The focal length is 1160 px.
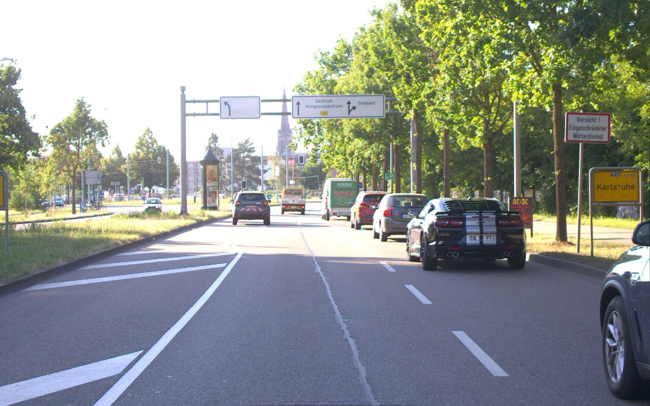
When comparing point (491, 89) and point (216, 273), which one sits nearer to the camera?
point (216, 273)

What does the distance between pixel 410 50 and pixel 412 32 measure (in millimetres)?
2405

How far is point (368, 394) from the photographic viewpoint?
28.7ft

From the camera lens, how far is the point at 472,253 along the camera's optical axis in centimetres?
2002

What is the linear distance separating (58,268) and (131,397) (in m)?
11.7

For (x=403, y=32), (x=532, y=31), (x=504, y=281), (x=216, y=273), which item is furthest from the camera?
(x=403, y=32)

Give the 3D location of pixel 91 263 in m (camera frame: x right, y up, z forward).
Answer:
(-4.45, -1.24, 22.30)

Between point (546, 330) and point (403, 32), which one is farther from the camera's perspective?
point (403, 32)

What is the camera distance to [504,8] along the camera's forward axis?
25.9m

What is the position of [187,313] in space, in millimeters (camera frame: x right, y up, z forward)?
(-1661, -1398, 14226)

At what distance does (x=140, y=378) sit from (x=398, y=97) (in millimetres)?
53694

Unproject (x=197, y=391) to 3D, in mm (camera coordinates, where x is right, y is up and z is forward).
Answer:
(-949, -1455, 8796)

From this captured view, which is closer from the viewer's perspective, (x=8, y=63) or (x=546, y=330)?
(x=546, y=330)

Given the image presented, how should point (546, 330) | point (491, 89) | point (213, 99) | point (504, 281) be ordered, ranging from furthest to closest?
point (213, 99) > point (491, 89) > point (504, 281) > point (546, 330)

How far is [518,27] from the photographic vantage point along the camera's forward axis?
26.2 m

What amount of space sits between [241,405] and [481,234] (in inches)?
477

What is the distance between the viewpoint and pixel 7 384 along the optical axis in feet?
29.7

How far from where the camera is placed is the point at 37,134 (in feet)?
251

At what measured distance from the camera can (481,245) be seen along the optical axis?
2001cm

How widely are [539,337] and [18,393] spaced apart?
18.4ft

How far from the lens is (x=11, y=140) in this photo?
6807cm

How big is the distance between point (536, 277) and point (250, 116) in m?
43.3

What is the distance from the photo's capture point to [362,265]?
23.2m
